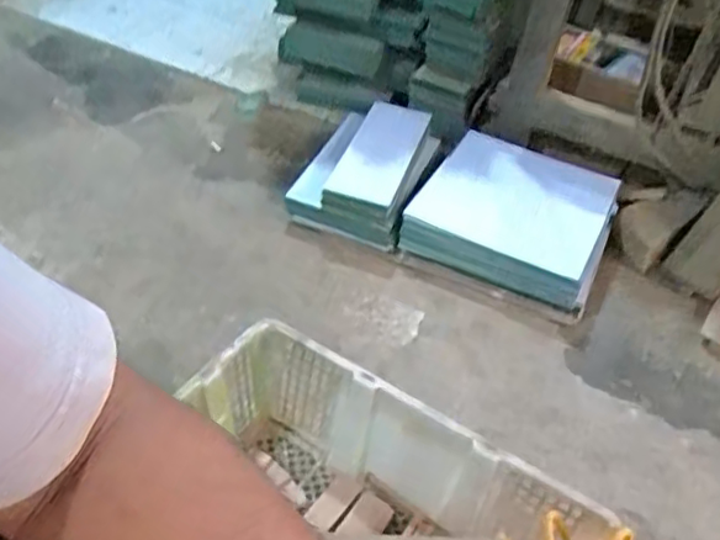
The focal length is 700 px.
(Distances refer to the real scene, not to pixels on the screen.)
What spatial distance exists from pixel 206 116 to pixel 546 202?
73.5cm

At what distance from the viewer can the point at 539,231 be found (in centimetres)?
126.6

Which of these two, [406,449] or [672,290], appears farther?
[672,290]

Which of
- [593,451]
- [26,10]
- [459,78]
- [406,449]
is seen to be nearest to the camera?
[406,449]

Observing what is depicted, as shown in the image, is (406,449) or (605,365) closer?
(406,449)

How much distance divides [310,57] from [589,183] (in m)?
0.649

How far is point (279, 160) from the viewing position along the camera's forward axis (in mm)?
1459

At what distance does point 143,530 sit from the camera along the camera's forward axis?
0.853 feet

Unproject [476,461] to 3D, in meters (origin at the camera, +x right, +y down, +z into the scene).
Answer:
(0.132, 0.217, 0.795)

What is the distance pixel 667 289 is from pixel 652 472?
0.425 m

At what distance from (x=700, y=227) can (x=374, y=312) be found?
0.621 m

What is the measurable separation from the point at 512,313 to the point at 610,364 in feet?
0.579

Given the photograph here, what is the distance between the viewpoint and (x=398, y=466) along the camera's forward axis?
867 mm

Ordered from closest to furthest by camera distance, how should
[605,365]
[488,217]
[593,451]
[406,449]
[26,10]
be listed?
[406,449] → [593,451] → [605,365] → [488,217] → [26,10]

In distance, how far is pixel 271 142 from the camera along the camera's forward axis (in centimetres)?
152.3

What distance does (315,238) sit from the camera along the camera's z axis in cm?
125.4

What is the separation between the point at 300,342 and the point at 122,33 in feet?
4.390

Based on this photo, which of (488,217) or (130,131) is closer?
(488,217)

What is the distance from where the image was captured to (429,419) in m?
0.812

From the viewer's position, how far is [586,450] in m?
1.002

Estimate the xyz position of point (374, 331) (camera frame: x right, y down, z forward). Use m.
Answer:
(0.023, 0.099, 1.135)

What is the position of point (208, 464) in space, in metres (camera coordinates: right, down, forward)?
(-0.060, 0.077, 0.276)

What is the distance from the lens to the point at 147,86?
5.046ft
